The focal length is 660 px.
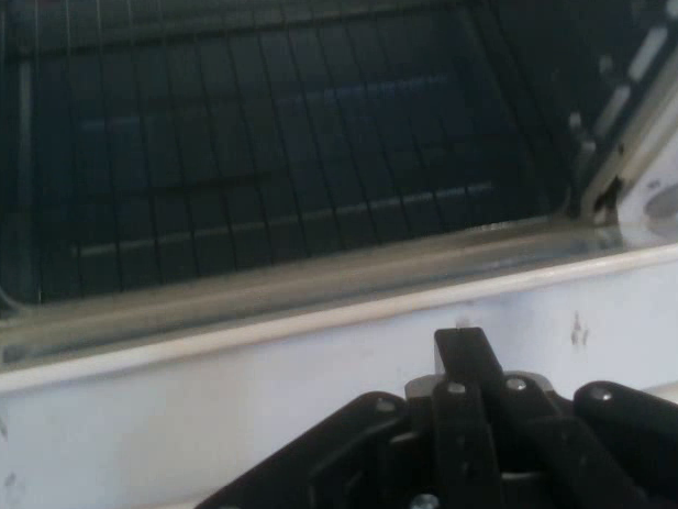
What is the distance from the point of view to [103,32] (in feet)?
1.763

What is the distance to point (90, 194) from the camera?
0.467 meters

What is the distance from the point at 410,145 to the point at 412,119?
2.5 centimetres

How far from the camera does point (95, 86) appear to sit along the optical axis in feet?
1.679

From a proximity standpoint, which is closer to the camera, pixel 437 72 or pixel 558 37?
pixel 558 37

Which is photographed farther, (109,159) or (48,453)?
(109,159)

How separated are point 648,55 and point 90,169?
36.4 cm

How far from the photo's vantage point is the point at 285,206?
47.1cm

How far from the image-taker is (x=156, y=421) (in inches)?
15.81

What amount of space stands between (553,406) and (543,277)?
0.343 metres

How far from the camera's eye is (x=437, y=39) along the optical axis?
0.551 m

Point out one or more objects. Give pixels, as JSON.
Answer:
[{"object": "wire rack", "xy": [265, 158]}]

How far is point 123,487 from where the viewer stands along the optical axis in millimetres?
383

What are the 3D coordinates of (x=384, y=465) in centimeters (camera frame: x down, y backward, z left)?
(4.0, -12.5, -0.8)

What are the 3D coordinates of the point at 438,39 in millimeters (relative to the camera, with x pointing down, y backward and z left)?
(-178, -551, -82)

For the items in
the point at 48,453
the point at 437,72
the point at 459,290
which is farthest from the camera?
the point at 437,72

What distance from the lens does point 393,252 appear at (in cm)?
44.2

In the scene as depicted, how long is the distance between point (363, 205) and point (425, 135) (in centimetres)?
8.0
